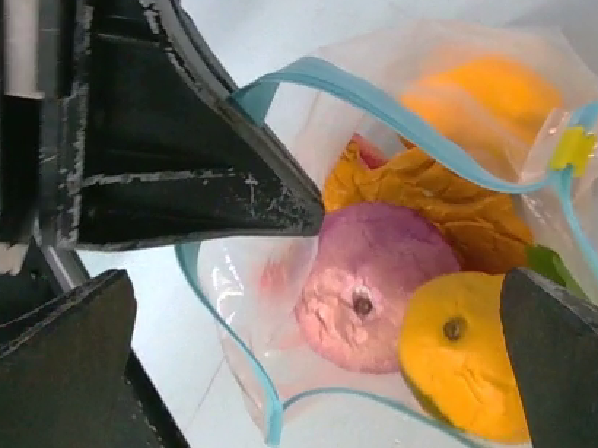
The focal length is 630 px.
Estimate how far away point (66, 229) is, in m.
0.17
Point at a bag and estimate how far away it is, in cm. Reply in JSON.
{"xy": [461, 99], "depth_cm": 33.1}
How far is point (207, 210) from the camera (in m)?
0.19
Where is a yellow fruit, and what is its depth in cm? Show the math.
Position in the image: (452, 348)
Endpoints: (443, 276), (470, 433)
Size in pixels = sqrt((470 - 443)**2 + (433 - 276)**2) = 159 px
Real size ~ 5.0 cm
Distance from the camera = focal length * real size / size in pixels = 630 * 5.0 / 159 = 19.8 cm
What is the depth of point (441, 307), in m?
0.20
